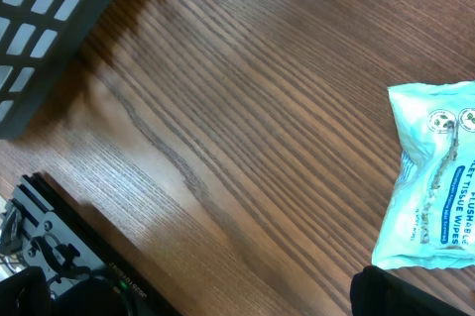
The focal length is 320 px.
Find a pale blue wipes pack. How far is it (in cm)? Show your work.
Pixel: (447, 180)
Edges: (445, 268), (449, 84)
Size in the image = sqrt((449 - 445)^2 + (268 - 84)^2) = 184 px
Physical size ≈ 11.4 cm
Distance from the camera = focal length * physical size / size in the image = 320 * 11.4 / 184 = 19.8 cm
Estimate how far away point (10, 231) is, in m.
0.325
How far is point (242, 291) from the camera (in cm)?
27.9
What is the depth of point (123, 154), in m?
0.298
